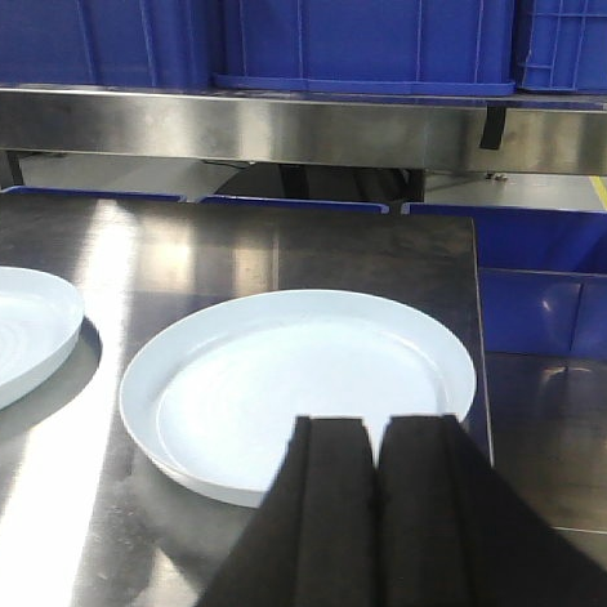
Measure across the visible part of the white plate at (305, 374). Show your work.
Physical size ≈ 17.8 cm
Endpoints: (141, 445), (433, 320)
Size in pixels = √((433 - 141)² + (445 - 320)²) = 318 px
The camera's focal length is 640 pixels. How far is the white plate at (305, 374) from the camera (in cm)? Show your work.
Distance = focal length × physical size / size in pixels = 640 × 17.8 / 318 = 35.8 cm
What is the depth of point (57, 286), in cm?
43.2
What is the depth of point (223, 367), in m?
0.372
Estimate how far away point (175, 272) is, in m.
0.492
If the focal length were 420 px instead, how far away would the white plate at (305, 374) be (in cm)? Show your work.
Distance = focal length × physical size / size in pixels = 420 × 17.8 / 318 = 23.5 cm
